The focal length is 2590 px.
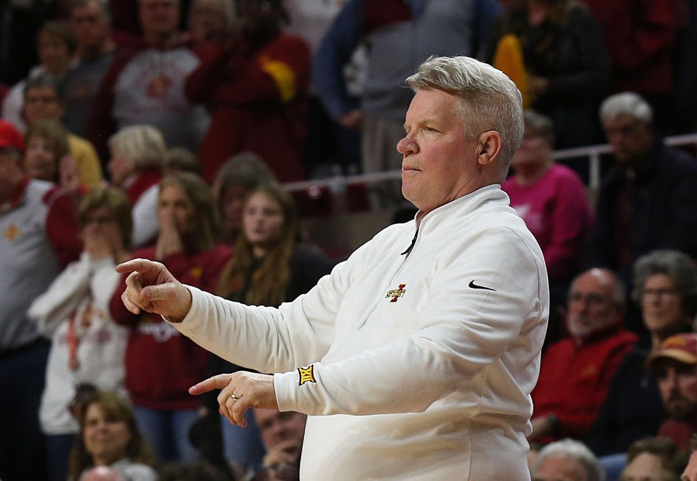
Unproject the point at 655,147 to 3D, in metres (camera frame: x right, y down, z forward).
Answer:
(1.61, -0.49, 13.59)

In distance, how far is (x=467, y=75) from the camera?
5.87 metres

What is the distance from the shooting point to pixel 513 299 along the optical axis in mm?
5648

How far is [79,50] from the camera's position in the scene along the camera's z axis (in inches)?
733

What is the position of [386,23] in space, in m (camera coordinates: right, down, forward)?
(0.23, -1.34, 16.02)

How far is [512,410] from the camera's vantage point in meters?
5.85

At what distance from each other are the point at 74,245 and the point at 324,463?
8.69 m

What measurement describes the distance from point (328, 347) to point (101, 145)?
11.5m

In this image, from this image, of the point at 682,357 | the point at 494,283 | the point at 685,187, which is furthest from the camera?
the point at 685,187

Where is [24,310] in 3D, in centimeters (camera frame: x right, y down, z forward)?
(-181, 39, 1445)

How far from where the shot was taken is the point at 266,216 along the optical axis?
1234cm

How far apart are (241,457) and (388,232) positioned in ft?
17.8

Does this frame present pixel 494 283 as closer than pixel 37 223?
Yes

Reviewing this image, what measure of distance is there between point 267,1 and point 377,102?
36.3 inches

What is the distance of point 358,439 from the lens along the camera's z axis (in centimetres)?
585

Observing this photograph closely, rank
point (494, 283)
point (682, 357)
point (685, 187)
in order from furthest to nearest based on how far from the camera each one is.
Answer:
1. point (685, 187)
2. point (682, 357)
3. point (494, 283)

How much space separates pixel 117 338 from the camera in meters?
13.5

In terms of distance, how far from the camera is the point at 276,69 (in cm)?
1584

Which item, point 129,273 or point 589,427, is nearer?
point 129,273

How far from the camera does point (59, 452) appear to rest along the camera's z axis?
1352 cm

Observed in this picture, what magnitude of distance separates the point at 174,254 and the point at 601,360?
2.29m

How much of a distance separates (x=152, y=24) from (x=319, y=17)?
157cm

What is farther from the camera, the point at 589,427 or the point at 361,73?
the point at 361,73
